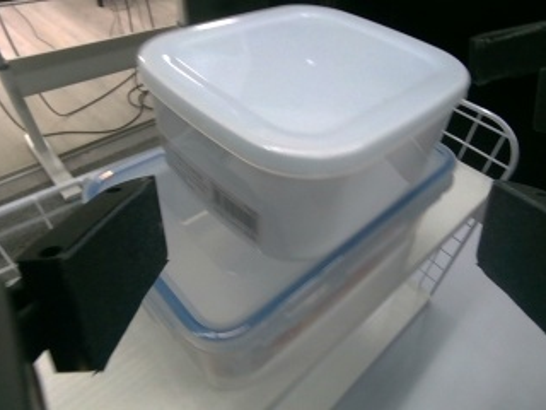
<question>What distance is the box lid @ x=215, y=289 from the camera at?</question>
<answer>~0.152 meters</answer>
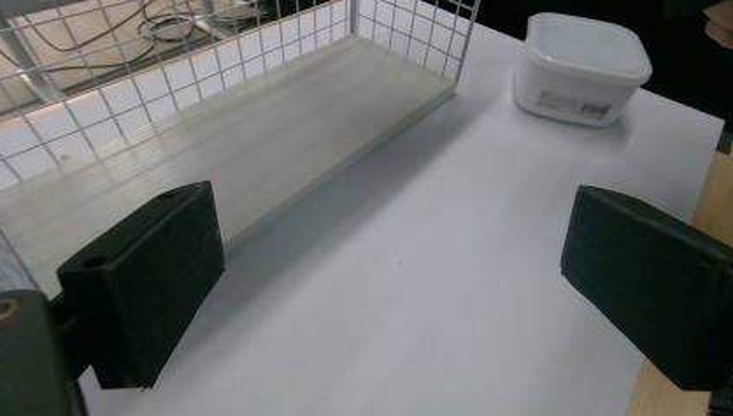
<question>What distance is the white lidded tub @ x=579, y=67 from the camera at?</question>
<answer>~0.351 meters</answer>
